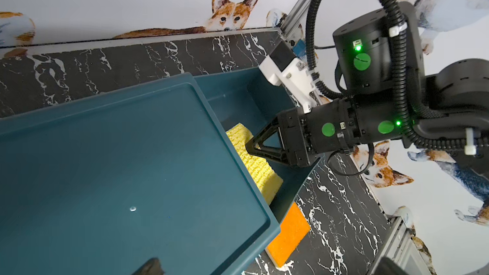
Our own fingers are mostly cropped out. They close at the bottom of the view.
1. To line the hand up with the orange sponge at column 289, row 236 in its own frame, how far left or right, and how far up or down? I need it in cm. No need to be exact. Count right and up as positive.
4, -28
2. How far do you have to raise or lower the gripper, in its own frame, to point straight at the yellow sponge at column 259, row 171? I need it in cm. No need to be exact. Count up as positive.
-8
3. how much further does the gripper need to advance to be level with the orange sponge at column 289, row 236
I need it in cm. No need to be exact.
27
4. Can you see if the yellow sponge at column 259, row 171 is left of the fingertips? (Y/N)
Y
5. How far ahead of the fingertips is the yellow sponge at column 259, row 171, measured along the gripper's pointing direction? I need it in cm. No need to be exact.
19
